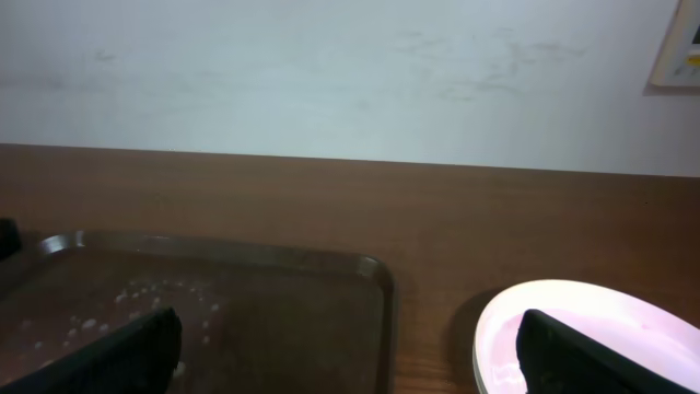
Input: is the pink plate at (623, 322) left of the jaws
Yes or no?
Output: no
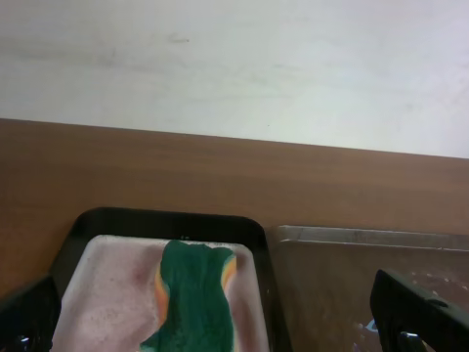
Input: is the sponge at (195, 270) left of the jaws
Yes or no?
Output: yes
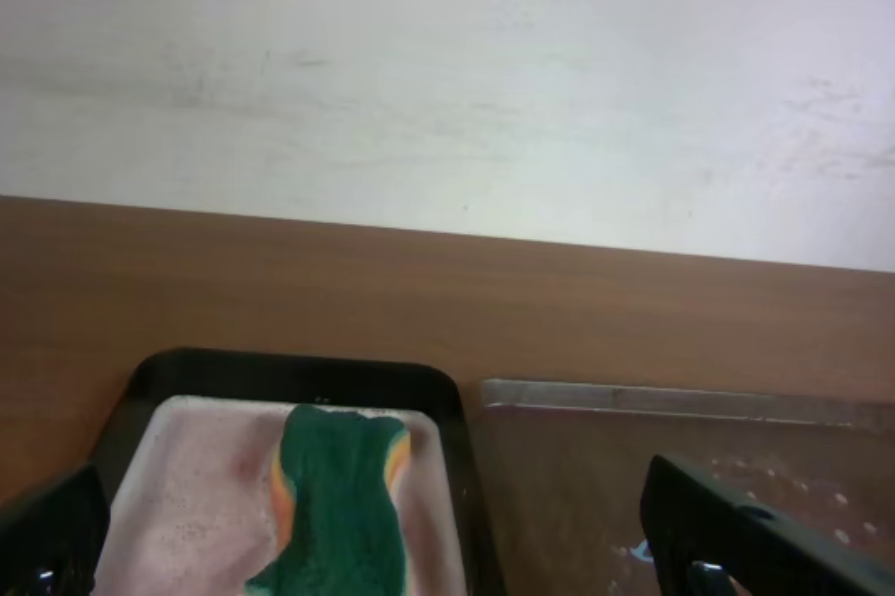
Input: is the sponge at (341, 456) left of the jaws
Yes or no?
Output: yes
